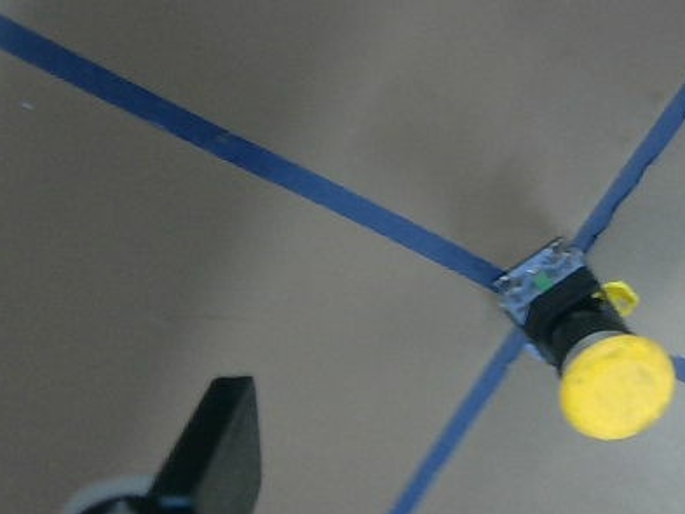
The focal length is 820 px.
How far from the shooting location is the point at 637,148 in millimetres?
291

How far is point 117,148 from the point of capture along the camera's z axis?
0.908ft

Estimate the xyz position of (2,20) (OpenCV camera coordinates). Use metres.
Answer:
(-0.102, -0.072, 0.255)

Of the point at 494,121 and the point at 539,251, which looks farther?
the point at 539,251

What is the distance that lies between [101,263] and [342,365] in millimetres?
96

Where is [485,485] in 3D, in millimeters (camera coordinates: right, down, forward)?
(62, 99, 359)

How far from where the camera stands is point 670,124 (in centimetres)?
28.8

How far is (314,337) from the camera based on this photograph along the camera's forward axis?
31.7 cm

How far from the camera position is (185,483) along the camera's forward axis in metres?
0.116

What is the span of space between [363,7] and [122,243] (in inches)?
4.56

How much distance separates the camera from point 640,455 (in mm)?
360

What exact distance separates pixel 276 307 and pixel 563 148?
4.77 inches

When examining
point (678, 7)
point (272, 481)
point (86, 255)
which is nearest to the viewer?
point (678, 7)

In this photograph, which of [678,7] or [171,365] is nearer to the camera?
[678,7]

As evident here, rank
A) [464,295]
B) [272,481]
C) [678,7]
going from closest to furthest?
[678,7] → [464,295] → [272,481]

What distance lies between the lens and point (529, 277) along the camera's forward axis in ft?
0.988

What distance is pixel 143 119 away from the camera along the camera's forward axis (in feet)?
0.895

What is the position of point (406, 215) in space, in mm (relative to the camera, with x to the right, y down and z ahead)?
(23, -15, 296)

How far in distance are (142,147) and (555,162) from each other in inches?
5.67

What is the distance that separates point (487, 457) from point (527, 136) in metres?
0.145

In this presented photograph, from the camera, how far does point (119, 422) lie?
0.327 meters

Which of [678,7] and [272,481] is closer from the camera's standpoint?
[678,7]

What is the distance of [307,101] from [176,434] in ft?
0.470
